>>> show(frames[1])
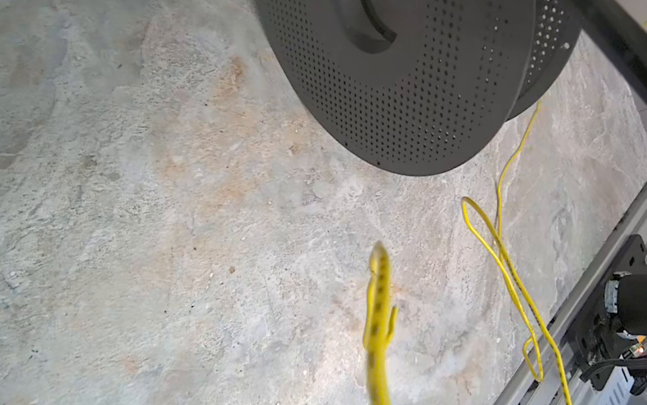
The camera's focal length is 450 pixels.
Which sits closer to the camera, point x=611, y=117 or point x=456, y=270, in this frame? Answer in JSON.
{"estimate": "point x=456, y=270"}
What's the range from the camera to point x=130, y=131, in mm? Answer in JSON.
{"estimate_mm": 274}
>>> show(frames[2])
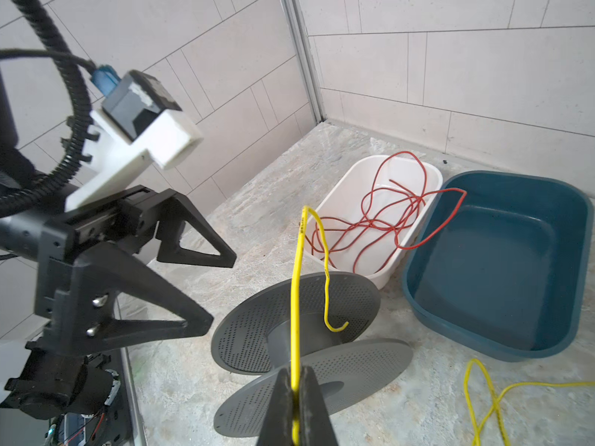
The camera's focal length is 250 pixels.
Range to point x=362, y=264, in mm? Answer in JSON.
{"estimate_mm": 423}
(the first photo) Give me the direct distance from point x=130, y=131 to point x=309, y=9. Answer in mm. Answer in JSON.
{"estimate_mm": 122}
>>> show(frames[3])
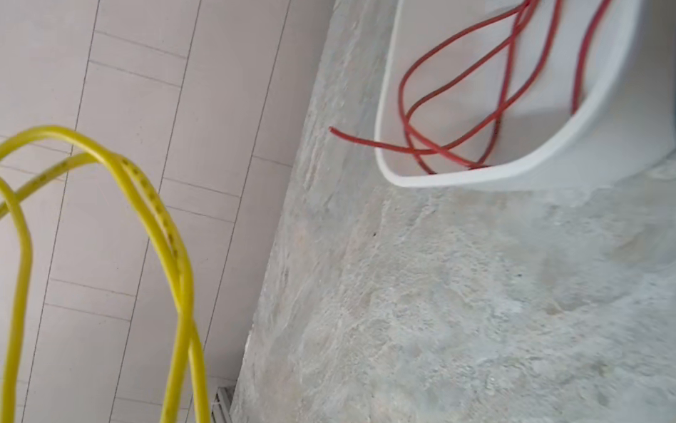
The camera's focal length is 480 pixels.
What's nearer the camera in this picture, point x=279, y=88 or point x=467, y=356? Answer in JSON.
{"estimate": "point x=467, y=356"}
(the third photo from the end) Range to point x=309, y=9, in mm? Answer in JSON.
{"estimate_mm": 269}
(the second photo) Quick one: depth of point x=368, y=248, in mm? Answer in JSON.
{"estimate_mm": 439}
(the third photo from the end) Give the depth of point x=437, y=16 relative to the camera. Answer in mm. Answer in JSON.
{"estimate_mm": 205}
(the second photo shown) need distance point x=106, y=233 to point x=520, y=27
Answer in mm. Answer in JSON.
{"estimate_mm": 540}
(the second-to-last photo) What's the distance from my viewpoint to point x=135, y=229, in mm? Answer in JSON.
{"estimate_mm": 184}
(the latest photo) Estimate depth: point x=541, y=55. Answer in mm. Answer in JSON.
{"estimate_mm": 320}
